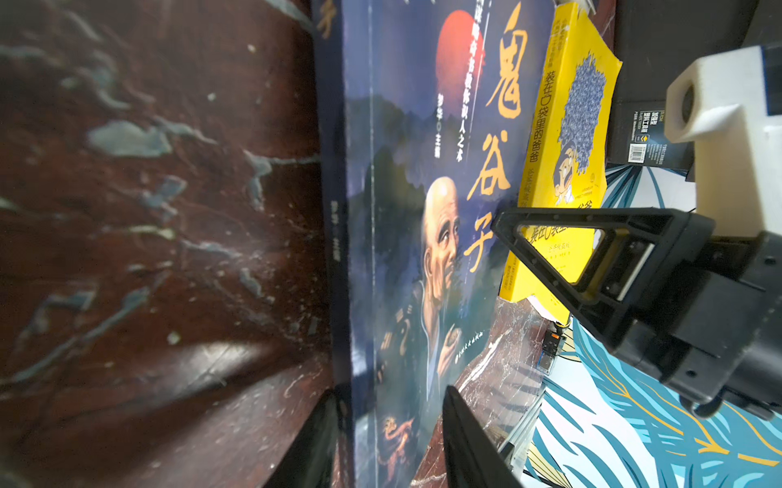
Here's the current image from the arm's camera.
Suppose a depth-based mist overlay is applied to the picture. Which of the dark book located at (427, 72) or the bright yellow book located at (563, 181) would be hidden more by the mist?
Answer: the bright yellow book
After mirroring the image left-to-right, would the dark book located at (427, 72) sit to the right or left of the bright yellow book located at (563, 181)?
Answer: right
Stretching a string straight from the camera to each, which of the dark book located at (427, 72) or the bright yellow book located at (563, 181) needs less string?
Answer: the dark book
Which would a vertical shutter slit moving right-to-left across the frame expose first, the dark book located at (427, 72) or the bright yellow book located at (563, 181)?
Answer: the bright yellow book
